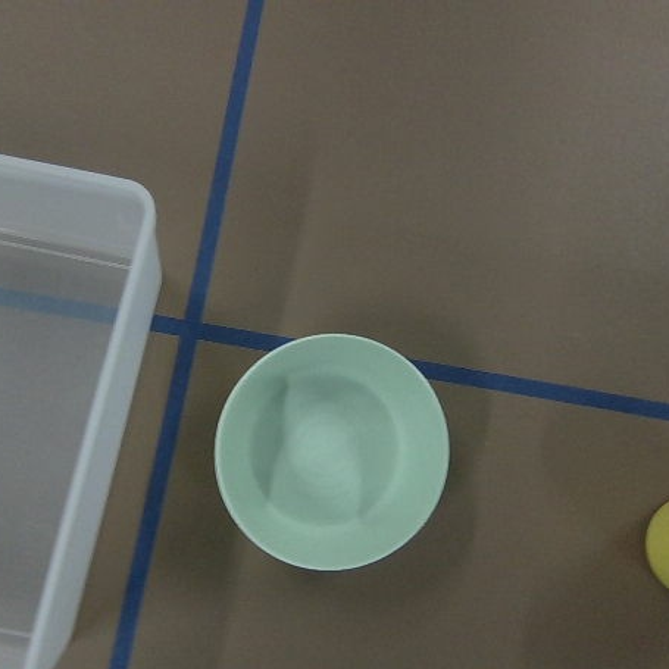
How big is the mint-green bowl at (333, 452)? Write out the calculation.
Actual size: about 12.1 cm
Opposite edges: (332, 334), (332, 569)
Size in pixels = 569 - 334 = 235 px
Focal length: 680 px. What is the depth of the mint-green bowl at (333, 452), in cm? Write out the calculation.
Distance = focal length * actual size / size in pixels = 680 * 12.1 / 235 = 35.0 cm
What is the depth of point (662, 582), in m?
0.393
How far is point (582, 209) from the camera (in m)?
0.418
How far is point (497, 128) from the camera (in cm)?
42.1
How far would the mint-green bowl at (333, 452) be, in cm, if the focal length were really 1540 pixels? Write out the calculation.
Distance = focal length * actual size / size in pixels = 1540 * 12.1 / 235 = 79.3 cm
